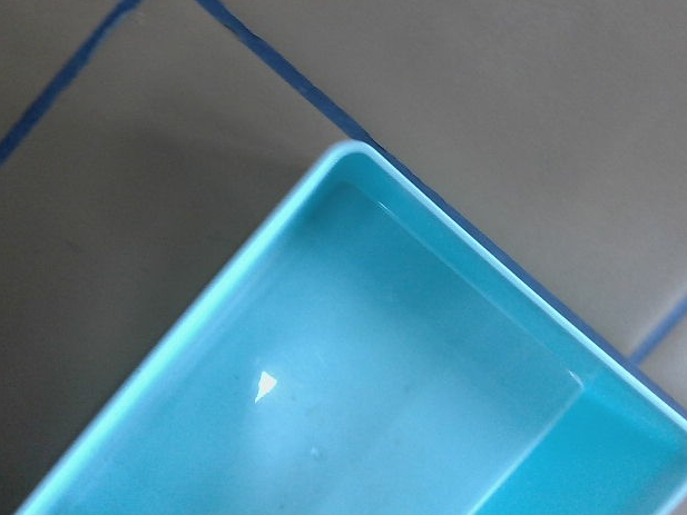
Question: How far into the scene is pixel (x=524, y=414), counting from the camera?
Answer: 0.352 metres

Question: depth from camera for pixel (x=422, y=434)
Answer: 0.350 metres

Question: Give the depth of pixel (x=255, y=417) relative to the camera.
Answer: 0.344 metres

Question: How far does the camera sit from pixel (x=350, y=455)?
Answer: 0.349 metres

